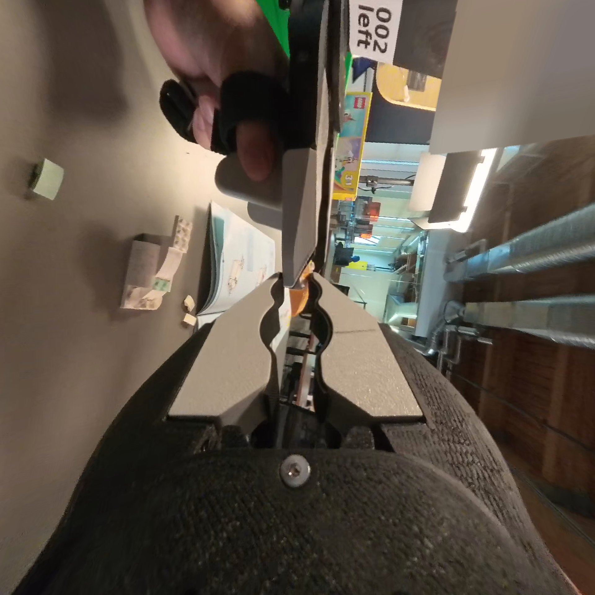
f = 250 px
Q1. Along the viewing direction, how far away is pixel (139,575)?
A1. 3.8 centimeters

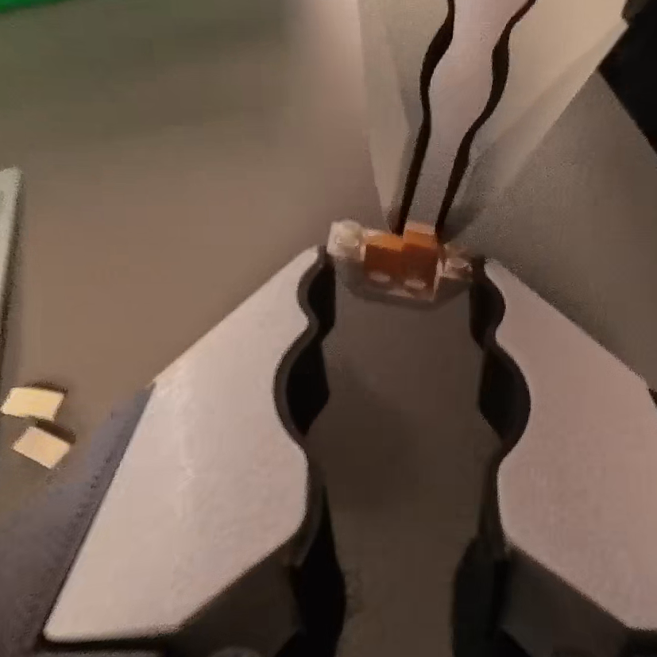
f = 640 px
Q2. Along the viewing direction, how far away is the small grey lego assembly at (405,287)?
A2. 13.7 centimeters

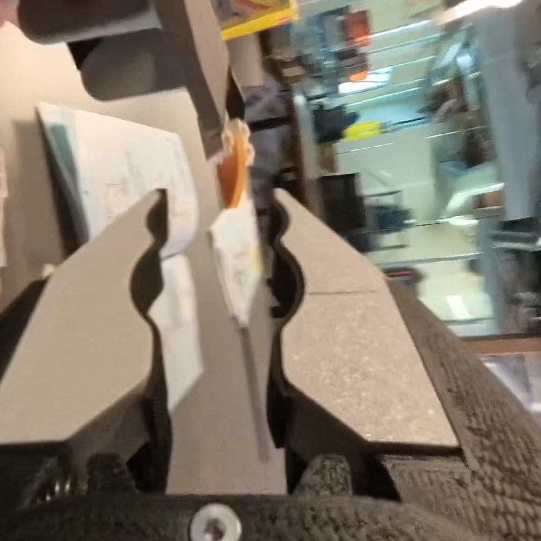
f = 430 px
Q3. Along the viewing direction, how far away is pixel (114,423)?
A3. 6.7 centimeters

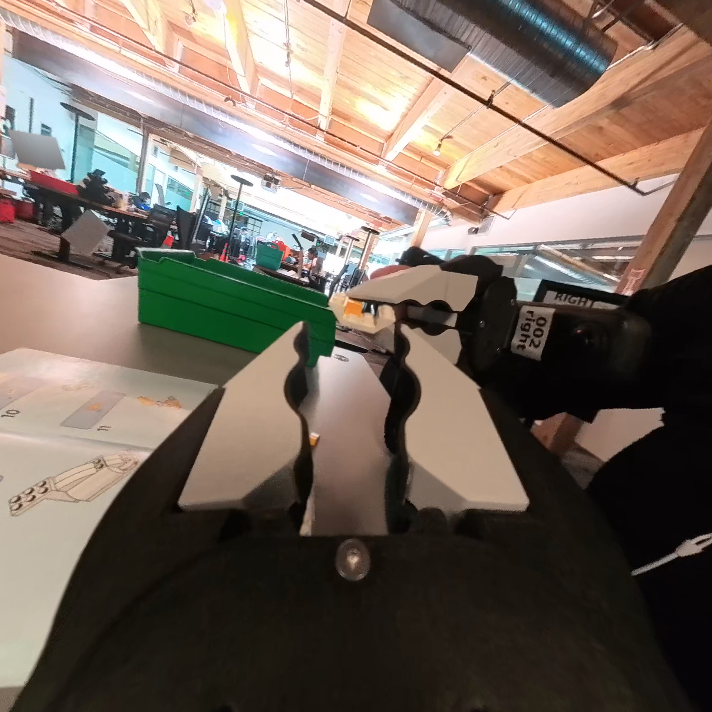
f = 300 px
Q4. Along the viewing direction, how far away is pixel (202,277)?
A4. 41.3 centimeters

